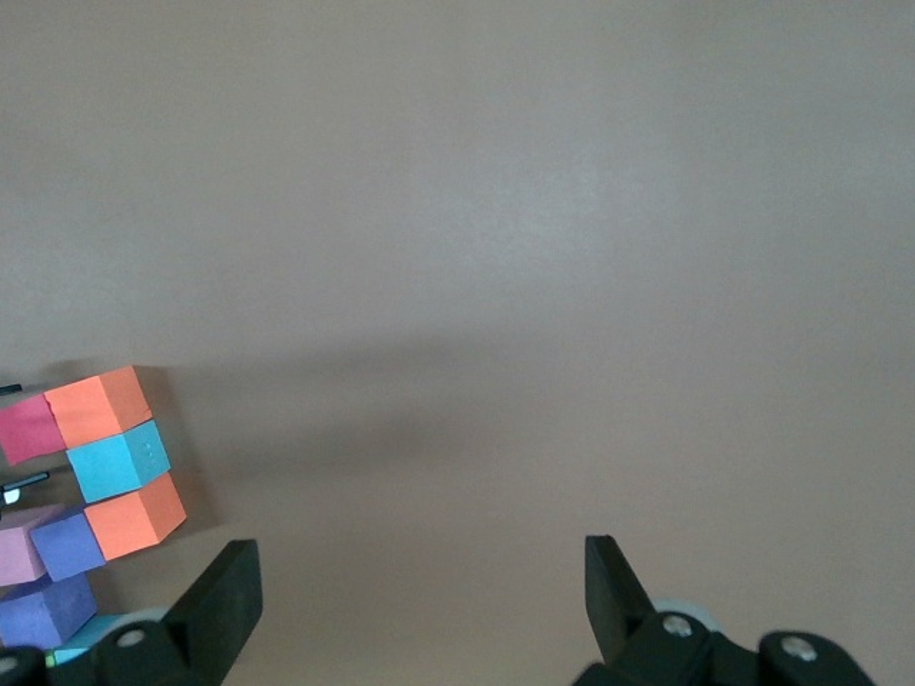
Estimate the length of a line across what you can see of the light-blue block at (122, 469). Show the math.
True span: about 5.6 cm
Edges: (111, 437), (130, 490)
Span in pixels = sqrt((130 - 111)^2 + (490 - 437)^2) = 56 px
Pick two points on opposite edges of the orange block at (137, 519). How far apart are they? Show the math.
True span: about 5.7 cm
Edges: (127, 494), (149, 545)
Span in pixels = sqrt((149 - 127)^2 + (545 - 494)^2) = 56 px
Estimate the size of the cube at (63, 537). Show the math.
True span: about 6.4 cm
Edges: (55, 517), (78, 574)
Span in pixels = sqrt((78 - 55)^2 + (574 - 517)^2) = 61 px
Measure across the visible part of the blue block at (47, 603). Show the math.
True span: about 7.3 cm
Edges: (46, 576), (49, 647)
Span in pixels = sqrt((49 - 46)^2 + (647 - 576)^2) = 71 px
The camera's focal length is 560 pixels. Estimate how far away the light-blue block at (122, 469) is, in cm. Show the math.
Depth = focal length * true span / span in pixels = 560 * 5.6 / 56 = 56.0 cm
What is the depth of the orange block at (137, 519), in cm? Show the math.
Depth = focal length * true span / span in pixels = 560 * 5.7 / 56 = 57.0 cm
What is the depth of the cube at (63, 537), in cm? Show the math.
Depth = focal length * true span / span in pixels = 560 * 6.4 / 61 = 58.8 cm
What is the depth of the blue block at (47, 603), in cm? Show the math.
Depth = focal length * true span / span in pixels = 560 * 7.3 / 71 = 57.6 cm
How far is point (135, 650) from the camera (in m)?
0.099
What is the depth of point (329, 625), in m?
0.639
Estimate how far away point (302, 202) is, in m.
0.578
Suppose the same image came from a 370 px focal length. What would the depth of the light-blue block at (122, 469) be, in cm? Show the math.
Depth = focal length * true span / span in pixels = 370 * 5.6 / 56 = 37.0 cm
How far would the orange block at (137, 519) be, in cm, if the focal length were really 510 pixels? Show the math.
Depth = focal length * true span / span in pixels = 510 * 5.7 / 56 = 51.9 cm
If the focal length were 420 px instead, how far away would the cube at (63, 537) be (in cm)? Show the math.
Depth = focal length * true span / span in pixels = 420 * 6.4 / 61 = 44.1 cm
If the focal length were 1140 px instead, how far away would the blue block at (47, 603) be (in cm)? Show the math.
Depth = focal length * true span / span in pixels = 1140 * 7.3 / 71 = 117.2 cm
